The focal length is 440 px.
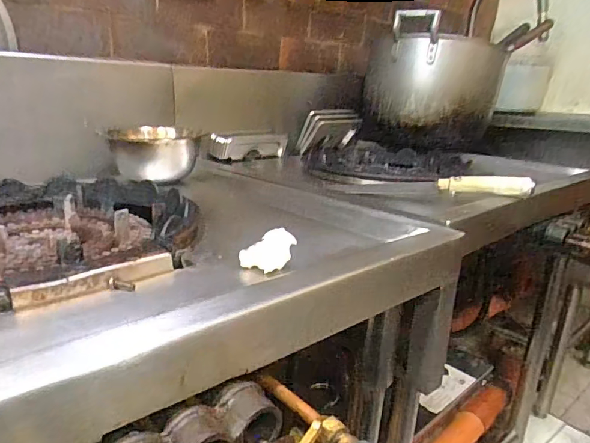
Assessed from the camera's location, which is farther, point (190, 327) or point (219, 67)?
point (219, 67)

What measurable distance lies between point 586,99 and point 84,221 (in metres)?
1.672

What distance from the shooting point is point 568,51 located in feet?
5.570

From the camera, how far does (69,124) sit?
76.3 centimetres

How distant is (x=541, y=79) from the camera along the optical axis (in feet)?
5.241

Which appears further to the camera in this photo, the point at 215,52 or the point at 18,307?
the point at 215,52

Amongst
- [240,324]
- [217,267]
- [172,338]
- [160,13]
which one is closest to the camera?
[172,338]

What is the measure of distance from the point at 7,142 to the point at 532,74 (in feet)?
5.282

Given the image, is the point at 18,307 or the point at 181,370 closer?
the point at 181,370

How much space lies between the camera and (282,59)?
44.06 inches

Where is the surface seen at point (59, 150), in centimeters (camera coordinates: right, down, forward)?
(-42.0, -12.6, 76.8)

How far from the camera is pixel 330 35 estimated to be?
1.209 metres

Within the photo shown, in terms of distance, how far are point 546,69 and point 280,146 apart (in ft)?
3.633

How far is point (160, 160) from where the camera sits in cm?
70.0

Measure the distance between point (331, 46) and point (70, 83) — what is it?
28.38 inches

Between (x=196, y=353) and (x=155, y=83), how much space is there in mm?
669

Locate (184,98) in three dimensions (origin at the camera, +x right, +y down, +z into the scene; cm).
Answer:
(-24.2, -26.9, 96.4)

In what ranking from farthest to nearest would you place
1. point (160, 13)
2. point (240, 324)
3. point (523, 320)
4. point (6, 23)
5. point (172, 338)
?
1. point (523, 320)
2. point (160, 13)
3. point (6, 23)
4. point (240, 324)
5. point (172, 338)

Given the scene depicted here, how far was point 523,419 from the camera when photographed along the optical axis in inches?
43.18

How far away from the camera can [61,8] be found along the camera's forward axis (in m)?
0.759

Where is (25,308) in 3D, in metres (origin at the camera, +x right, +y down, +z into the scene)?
(-0.191, 0.061, 0.300)

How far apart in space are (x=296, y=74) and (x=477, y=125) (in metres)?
0.459

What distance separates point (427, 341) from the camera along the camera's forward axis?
0.481 m
